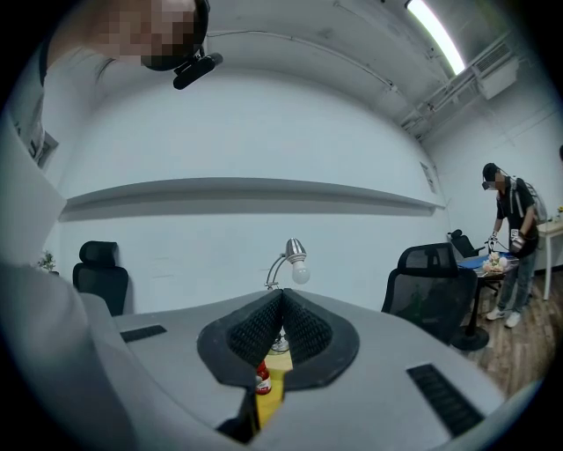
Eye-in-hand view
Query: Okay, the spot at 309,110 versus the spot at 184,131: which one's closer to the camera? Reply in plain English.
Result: That's the spot at 184,131.
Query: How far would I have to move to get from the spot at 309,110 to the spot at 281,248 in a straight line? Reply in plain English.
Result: ~1203 millimetres
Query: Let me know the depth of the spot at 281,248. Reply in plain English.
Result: Somewhere near 805 millimetres.
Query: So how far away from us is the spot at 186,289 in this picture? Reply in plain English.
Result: It's roughly 624 millimetres from the lens.
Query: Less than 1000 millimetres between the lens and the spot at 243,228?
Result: Yep.
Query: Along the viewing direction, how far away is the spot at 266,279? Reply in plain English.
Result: Its depth is about 748 millimetres.
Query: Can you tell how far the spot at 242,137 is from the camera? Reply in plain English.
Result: I'd say 731 millimetres.
